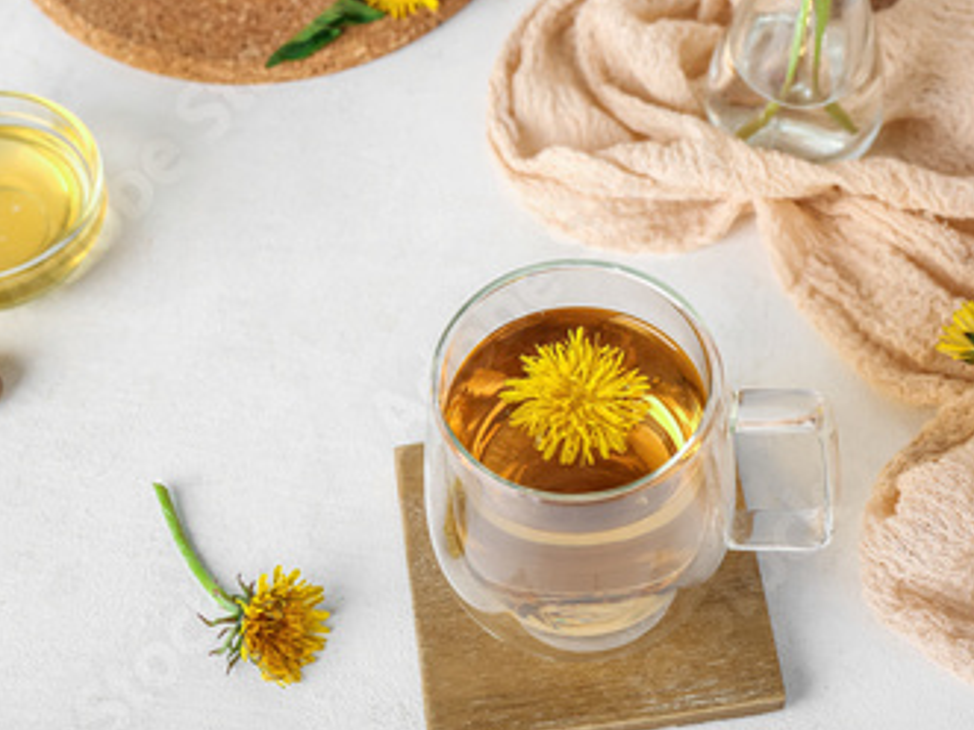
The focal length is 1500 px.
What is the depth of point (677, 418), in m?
0.543
